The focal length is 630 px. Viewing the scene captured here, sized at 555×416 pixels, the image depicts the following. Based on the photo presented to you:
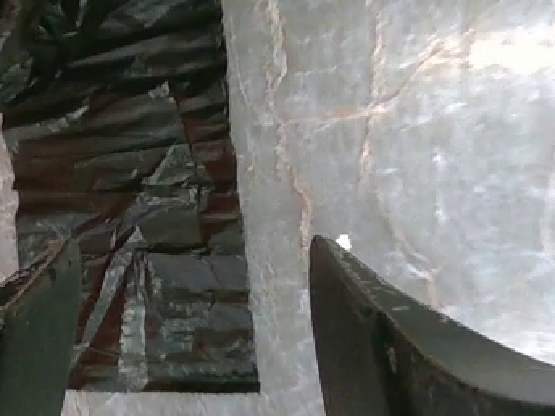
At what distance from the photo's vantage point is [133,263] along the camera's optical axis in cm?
28.5

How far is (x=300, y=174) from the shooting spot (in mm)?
269

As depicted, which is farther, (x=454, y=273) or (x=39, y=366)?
(x=454, y=273)

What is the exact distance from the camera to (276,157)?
271 mm

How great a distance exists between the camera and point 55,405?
0.400ft

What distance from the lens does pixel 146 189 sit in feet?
0.92

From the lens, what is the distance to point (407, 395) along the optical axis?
0.09m

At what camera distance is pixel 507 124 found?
0.26 meters

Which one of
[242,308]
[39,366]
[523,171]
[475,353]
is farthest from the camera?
[242,308]

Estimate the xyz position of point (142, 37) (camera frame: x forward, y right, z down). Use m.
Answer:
(0.270, -0.059, -0.075)

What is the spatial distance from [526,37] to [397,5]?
0.164 feet

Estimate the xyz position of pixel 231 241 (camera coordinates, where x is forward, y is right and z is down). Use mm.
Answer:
(274, -20, 14)

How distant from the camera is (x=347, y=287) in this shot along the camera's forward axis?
4.55 inches

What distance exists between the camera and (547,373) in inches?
3.12

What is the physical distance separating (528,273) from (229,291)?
0.12 m

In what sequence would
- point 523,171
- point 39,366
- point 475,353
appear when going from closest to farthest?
point 475,353
point 39,366
point 523,171

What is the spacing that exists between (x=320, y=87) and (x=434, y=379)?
202 millimetres

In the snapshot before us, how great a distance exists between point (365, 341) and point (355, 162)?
6.62 inches

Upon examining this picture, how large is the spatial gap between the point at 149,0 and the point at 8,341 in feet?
0.62

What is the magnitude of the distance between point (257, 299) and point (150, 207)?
6.2 centimetres

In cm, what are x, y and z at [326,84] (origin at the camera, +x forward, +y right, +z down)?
(26.4, 2.0, -5.1)

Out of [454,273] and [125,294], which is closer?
[454,273]

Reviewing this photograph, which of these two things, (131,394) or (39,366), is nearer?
(39,366)
